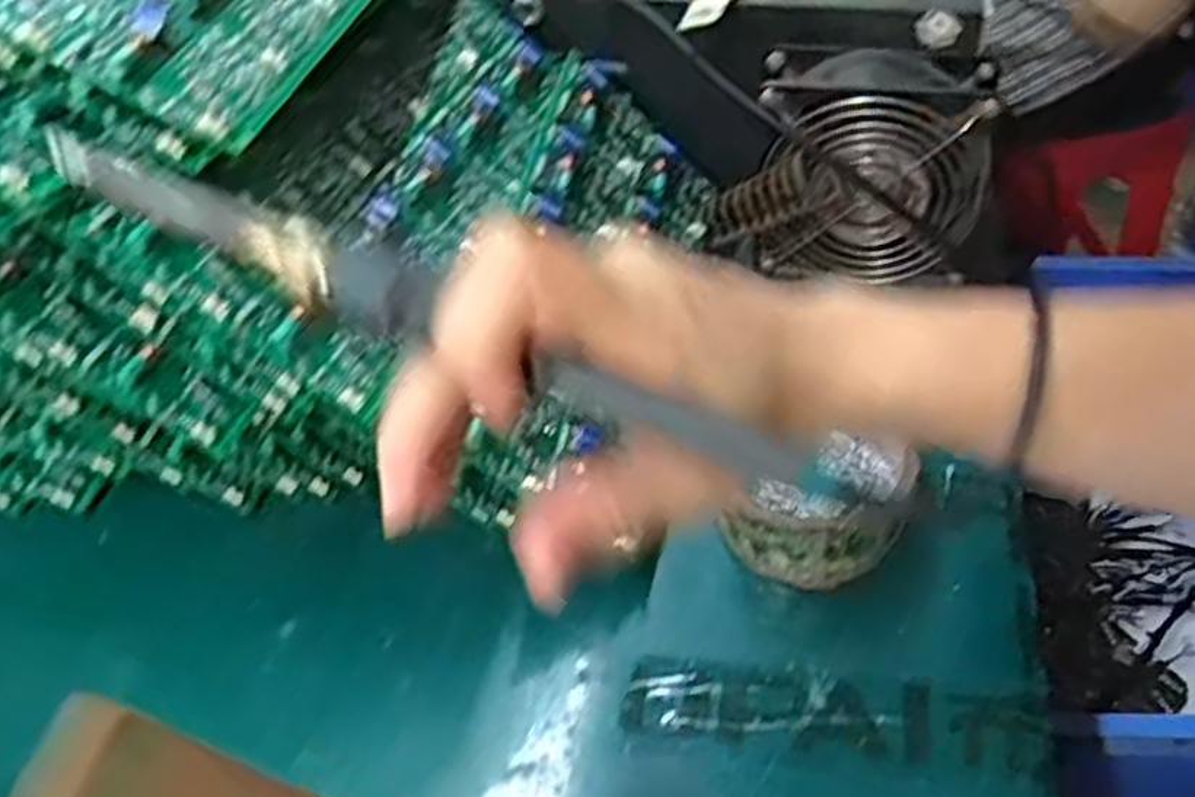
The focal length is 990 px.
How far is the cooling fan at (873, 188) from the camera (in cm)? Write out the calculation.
Opposite edges: (725, 193), (987, 191)
True size ≈ 13.6 cm
Size in the image = √((987 - 725)² + (193 - 191)²) = 262 px
Distance from the camera = focal length · true size / size in the image = 990 · 13.6 / 262 = 51.4 cm
